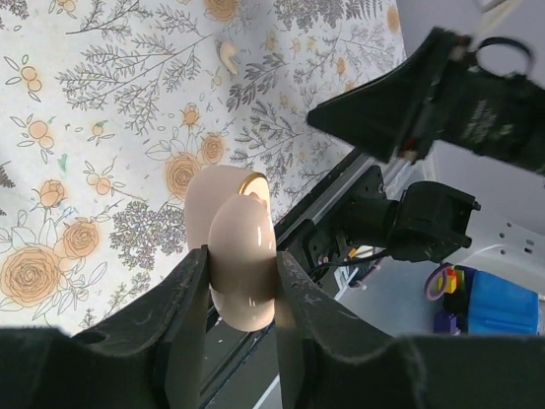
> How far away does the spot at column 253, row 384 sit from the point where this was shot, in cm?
45.4 cm, roughly.
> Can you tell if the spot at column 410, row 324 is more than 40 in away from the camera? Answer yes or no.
No
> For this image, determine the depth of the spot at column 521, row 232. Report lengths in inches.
Roughly 18.4 in from the viewpoint.
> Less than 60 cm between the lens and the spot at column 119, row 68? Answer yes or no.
Yes
